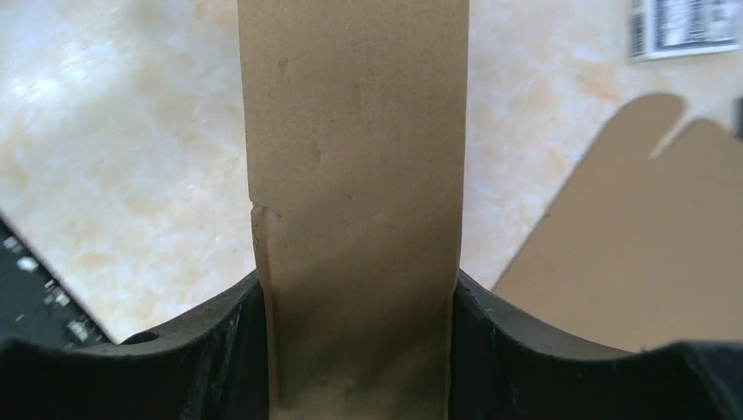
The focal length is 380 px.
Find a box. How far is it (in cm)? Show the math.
Pixel: (355, 149)
Edge pixels: (251, 210), (462, 210)
Apparent span = 462 - 251 = 211 px
Real span ≈ 5.8 cm
Distance = focal length × real span / apparent span = 380 × 5.8 / 211 = 10.4 cm
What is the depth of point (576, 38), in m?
0.312
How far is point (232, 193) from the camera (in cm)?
29.0
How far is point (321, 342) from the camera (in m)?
0.111
